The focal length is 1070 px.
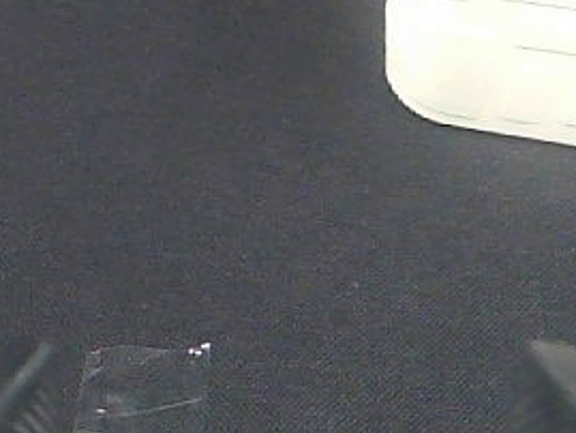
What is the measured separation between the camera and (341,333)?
0.399m

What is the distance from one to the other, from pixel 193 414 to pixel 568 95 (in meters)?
0.186

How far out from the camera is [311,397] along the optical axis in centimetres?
38.5

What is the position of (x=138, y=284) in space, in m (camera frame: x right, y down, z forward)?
(-0.057, 0.025, 0.409)

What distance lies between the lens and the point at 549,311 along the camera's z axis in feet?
1.335

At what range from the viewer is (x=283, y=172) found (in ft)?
1.442

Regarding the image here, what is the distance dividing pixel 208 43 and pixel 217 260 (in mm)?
115

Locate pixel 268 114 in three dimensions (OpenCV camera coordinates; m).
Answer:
(-0.008, -0.044, 0.457)

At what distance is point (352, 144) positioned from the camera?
44.9cm

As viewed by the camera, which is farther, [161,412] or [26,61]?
[26,61]

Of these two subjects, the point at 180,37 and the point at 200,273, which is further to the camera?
the point at 180,37

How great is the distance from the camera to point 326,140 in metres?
0.450

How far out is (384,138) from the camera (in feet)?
1.483

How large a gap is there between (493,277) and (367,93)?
0.102m

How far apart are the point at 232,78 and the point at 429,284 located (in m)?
0.129

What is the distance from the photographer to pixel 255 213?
42.9 cm

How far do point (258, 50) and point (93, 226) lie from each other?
0.115 meters

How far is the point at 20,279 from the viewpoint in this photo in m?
0.407

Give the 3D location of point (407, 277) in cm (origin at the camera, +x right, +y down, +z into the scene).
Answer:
(4.6, 2.3, 41.4)

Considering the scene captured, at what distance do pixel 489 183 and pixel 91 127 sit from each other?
168 mm

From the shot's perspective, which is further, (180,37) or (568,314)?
(180,37)
